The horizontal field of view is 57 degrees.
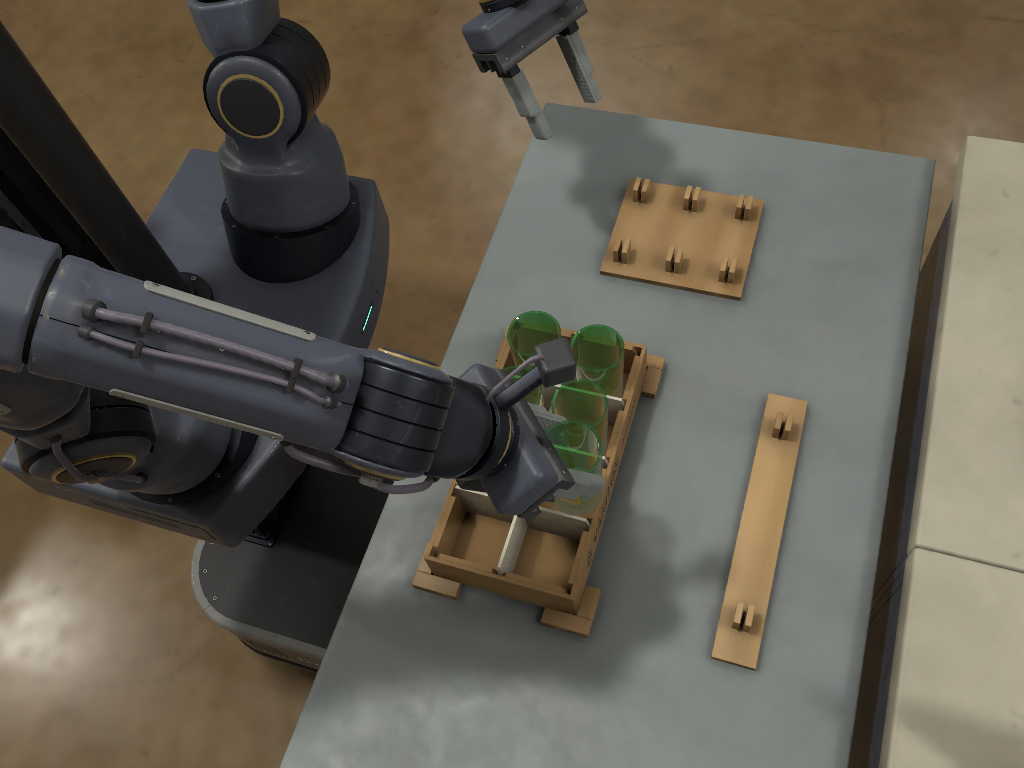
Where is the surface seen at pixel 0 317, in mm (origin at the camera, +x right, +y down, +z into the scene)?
(-270, -35, 498)

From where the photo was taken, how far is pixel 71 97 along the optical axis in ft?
8.561

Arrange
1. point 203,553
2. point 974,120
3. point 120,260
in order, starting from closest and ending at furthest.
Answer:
point 120,260, point 203,553, point 974,120

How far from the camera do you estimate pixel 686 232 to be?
108.4 cm

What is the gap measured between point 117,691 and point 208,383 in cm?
147.9

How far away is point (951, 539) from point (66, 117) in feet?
2.851

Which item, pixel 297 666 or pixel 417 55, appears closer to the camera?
pixel 297 666

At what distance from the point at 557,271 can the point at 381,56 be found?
1691mm

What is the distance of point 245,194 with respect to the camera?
3.365 ft

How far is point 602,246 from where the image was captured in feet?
3.603

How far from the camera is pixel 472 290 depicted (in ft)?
3.572

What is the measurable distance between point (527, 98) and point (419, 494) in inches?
16.21

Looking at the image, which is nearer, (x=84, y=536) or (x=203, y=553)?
(x=203, y=553)

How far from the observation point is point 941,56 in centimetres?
231.6

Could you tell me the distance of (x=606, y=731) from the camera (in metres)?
0.838

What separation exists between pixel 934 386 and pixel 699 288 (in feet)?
0.866

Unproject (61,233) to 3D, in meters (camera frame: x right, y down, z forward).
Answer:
(-0.479, -0.160, 1.002)

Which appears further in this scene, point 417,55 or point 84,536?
point 417,55

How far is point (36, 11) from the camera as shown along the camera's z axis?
2815mm

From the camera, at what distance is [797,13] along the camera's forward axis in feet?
8.022

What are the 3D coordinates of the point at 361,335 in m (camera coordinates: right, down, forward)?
(-0.174, -0.056, 1.087)

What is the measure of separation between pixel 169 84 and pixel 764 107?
159.1 centimetres

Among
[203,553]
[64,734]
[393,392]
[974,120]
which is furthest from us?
[974,120]
